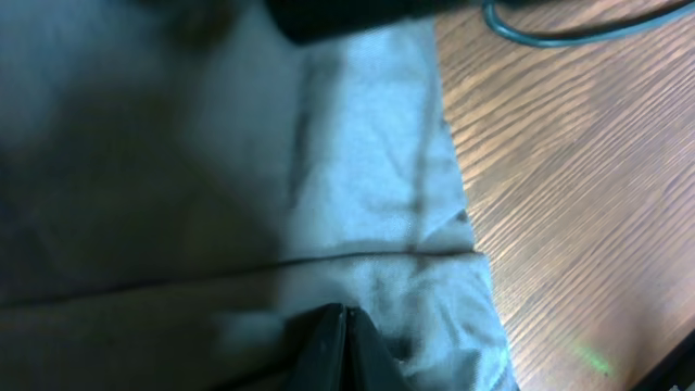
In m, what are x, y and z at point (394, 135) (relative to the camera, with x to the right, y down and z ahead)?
(0.023, -0.031, 0.176)

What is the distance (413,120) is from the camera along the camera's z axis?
0.579 ft

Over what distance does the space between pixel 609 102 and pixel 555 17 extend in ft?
0.241

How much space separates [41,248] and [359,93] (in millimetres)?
147

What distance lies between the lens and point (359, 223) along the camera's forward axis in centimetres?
18.4

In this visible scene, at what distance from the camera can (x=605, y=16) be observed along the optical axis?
0.657ft

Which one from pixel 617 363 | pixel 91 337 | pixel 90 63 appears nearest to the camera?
pixel 90 63

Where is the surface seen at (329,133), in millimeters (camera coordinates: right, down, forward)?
(-9, -30, 164)

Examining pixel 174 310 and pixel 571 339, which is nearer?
pixel 174 310

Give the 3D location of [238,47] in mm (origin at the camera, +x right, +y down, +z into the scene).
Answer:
(-45, -61, 144)

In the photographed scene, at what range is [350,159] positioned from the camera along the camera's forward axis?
0.172m

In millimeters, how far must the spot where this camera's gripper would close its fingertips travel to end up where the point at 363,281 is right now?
91

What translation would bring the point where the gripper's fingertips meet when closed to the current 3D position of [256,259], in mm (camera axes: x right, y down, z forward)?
(-43, -4, 75)

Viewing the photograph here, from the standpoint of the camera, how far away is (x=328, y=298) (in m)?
0.179

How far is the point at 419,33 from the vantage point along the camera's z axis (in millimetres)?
165

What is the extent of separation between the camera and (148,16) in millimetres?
130

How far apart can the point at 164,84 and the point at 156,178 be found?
3.9 centimetres

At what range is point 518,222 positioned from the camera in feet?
0.727

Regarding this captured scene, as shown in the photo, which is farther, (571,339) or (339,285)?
(571,339)

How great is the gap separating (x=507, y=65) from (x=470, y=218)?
0.281ft

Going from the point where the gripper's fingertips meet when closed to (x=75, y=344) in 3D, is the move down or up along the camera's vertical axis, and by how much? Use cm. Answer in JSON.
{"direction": "down", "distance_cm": 3.0}

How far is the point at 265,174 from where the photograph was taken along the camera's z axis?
0.162 m

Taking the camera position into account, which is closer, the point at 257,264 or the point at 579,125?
the point at 257,264

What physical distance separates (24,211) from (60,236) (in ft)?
0.049

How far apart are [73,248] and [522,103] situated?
0.229 meters

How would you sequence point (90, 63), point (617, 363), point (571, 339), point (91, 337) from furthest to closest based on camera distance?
point (617, 363), point (571, 339), point (91, 337), point (90, 63)

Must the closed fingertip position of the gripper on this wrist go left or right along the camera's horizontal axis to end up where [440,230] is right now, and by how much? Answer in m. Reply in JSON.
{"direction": "right", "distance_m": 0.053}
